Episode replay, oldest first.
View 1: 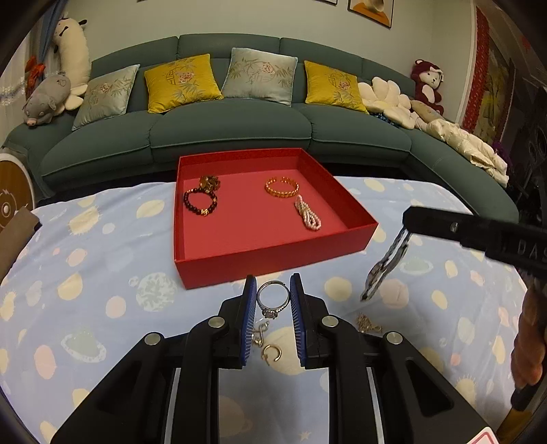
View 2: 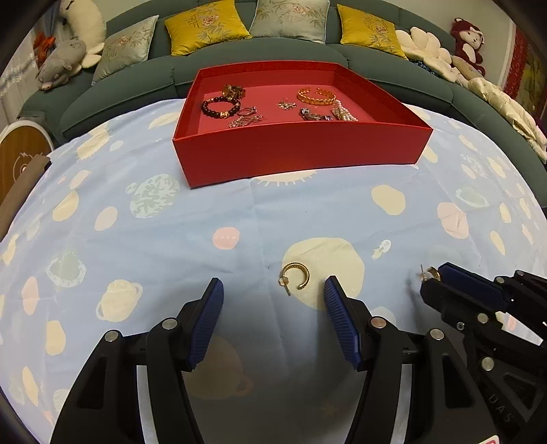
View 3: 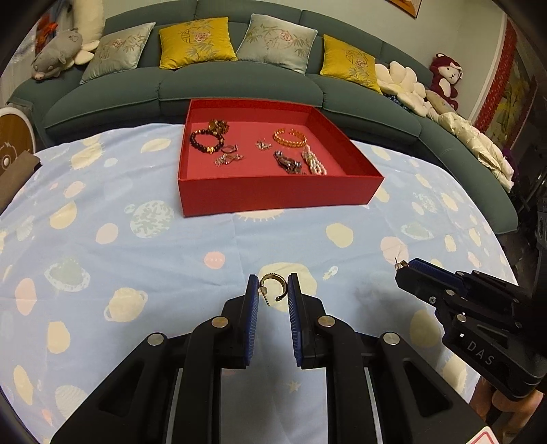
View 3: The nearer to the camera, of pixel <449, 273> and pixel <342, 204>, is pixel <449, 273>.
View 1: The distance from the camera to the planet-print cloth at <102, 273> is 200 mm.
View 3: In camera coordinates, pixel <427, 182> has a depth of 390 mm.
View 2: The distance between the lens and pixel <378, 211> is 156 mm.
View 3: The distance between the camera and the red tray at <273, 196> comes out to 218 mm.
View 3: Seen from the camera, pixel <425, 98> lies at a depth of 1231 mm.
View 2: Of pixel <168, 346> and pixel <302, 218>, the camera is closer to pixel <168, 346>.
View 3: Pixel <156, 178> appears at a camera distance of 234 mm.
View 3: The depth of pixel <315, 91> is 785 mm.
